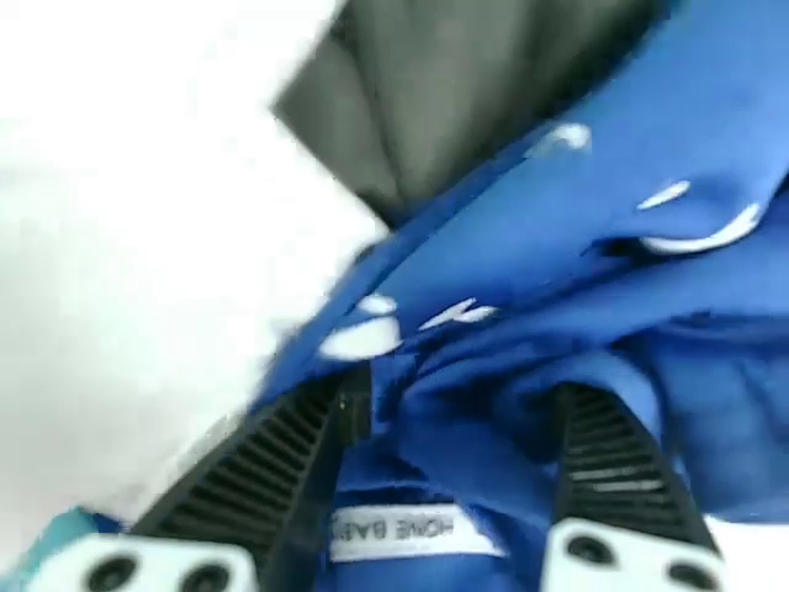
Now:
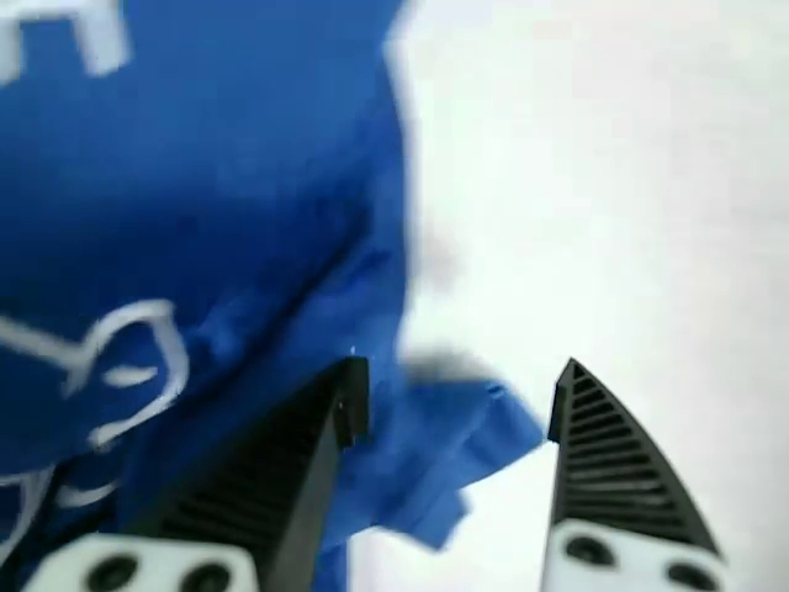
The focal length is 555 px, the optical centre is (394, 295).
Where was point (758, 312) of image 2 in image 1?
out of view
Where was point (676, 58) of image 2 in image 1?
out of view
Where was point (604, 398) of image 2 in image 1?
on the gripper
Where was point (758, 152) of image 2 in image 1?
out of view
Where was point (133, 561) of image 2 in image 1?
on the gripper
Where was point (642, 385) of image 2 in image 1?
out of view
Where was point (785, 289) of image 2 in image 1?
out of view
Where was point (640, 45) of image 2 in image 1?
out of view
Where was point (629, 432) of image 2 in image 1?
on the gripper
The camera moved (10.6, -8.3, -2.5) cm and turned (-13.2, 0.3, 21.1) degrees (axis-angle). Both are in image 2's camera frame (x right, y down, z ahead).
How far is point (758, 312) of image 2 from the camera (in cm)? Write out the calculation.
Match in image 1: out of view, so can't triangulate
Depth ~ 15.1 cm
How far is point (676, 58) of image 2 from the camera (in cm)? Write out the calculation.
Match in image 1: out of view, so can't triangulate
Depth ~ 12.0 cm
